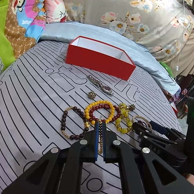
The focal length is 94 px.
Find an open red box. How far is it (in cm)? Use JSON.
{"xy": [100, 64], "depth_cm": 28.4}
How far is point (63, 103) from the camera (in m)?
0.179
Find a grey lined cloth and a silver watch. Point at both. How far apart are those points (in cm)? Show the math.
Grey lined cloth: pixel (23, 107), depth ≈ 13.5 cm
Silver watch: pixel (101, 85), depth ≈ 25.2 cm
Difference across the image ≈ 15.9 cm
Depth difference = 25.2 - 13.5 = 11.7 cm
Straight-line distance = √(difference across the image² + depth difference²) = √(15.9² + 11.7²) = 19.7 cm
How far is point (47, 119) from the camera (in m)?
0.145
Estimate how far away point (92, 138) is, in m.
0.080
